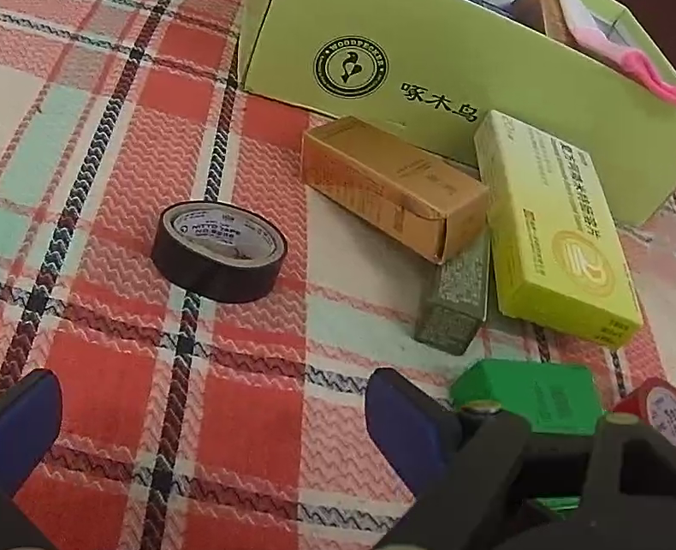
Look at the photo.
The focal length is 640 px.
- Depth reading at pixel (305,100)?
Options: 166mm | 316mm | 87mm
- 316mm
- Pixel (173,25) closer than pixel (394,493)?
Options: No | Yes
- No
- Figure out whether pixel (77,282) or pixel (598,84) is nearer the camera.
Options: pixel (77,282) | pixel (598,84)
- pixel (77,282)
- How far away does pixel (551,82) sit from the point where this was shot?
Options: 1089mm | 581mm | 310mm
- 310mm
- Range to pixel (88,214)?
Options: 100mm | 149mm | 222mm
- 222mm
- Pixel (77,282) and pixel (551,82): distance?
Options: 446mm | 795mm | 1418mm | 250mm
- 250mm
